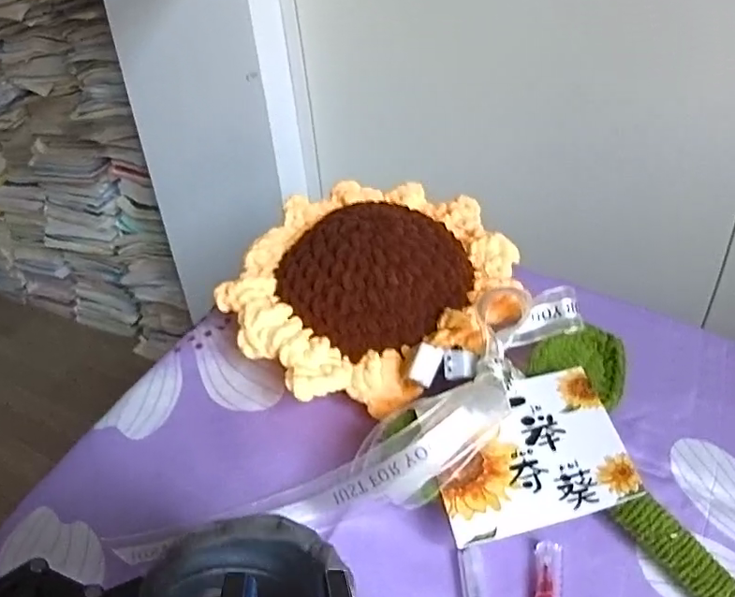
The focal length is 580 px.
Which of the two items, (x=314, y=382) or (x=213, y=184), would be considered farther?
(x=213, y=184)

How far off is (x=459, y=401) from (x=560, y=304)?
11.3cm

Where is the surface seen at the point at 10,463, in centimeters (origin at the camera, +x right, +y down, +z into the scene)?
(-71.4, 30.3, 96.2)

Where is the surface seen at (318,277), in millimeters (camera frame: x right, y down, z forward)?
(-30, -13, 362)

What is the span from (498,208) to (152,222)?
0.638 meters

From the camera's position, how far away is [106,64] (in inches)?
32.11

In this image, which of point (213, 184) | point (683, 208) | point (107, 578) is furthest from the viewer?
point (213, 184)

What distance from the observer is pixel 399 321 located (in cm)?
35.0

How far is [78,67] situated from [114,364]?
2.161 ft

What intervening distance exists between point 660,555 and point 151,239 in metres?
0.992

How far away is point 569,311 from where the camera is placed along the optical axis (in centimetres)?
34.8

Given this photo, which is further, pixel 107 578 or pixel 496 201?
pixel 496 201

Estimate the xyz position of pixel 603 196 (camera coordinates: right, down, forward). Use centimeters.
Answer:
(26.6, -12.6, 61.2)

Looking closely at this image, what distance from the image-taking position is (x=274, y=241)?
42.2cm

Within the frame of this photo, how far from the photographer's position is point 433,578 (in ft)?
0.863

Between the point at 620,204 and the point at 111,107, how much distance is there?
75.4 centimetres

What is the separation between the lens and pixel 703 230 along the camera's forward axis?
1.871ft

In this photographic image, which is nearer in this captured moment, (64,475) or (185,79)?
(64,475)

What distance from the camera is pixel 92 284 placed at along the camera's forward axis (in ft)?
3.994

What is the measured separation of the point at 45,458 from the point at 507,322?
997mm

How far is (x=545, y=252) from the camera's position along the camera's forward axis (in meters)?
0.685

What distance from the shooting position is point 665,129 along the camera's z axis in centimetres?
53.4

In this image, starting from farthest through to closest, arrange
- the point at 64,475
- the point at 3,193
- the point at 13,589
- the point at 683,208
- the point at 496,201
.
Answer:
1. the point at 3,193
2. the point at 496,201
3. the point at 683,208
4. the point at 64,475
5. the point at 13,589
